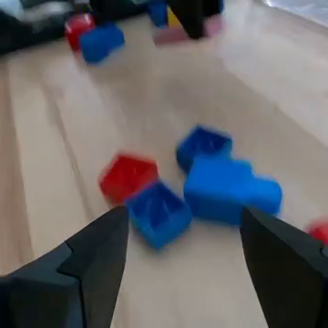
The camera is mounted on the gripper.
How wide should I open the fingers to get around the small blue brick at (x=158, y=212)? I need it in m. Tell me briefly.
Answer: About 0.034 metres across.
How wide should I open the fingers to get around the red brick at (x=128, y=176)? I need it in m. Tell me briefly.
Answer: About 0.042 metres across.
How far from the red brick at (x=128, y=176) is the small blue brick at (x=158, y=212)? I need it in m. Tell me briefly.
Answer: Best guess: 0.039 metres.
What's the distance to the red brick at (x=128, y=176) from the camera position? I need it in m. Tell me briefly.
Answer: Estimated at 0.212 metres.
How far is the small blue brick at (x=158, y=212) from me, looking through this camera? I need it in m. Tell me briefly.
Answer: Close to 0.187 metres.
